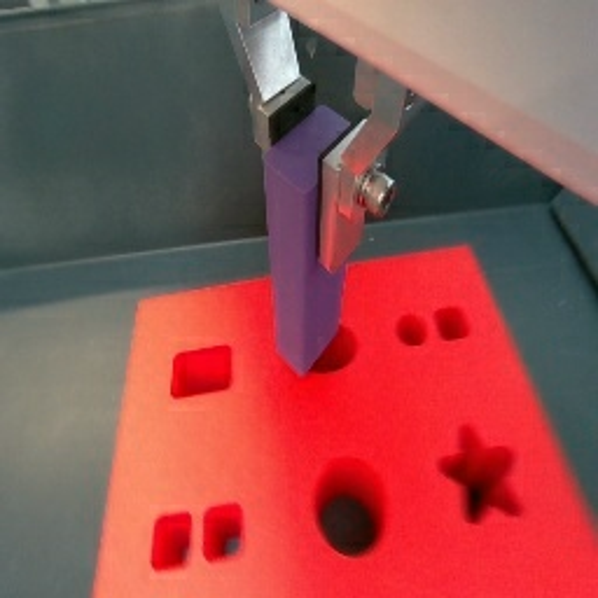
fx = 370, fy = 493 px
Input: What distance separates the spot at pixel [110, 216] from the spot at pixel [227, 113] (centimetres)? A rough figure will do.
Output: About 13 cm.
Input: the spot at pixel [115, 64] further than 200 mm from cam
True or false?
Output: True.
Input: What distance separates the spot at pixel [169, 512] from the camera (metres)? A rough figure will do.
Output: About 0.18 m.
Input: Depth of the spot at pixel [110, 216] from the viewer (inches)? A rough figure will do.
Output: About 13 in.
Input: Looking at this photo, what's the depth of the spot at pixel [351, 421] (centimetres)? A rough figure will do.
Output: About 20 cm.
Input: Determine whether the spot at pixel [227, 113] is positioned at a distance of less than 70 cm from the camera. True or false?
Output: True.
